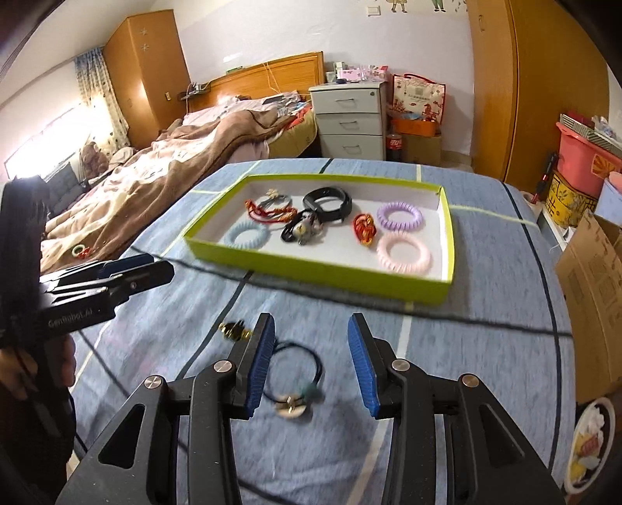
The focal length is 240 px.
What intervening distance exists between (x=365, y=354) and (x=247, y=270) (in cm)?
18.1

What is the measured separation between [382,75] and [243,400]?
5.470 ft

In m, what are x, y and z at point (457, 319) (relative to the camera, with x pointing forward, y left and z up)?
(0.162, -0.119, -0.047)

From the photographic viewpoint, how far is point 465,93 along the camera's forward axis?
1.045 m

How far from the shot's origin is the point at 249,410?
0.210 feet

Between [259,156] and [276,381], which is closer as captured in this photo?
[276,381]

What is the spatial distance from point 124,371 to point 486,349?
1.063 feet

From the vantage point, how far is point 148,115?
5.151 feet

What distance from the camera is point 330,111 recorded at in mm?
1155

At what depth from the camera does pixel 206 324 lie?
20.2 centimetres

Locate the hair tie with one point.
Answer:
(297, 382)

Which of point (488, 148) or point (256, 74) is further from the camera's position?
point (256, 74)

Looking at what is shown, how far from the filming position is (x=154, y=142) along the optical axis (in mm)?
1488

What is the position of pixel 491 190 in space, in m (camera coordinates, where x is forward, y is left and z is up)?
(0.276, -0.279, 0.108)

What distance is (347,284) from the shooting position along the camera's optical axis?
196 mm

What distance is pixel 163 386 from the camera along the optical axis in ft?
0.203

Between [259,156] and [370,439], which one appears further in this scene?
[259,156]

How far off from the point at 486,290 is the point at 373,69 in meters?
1.586
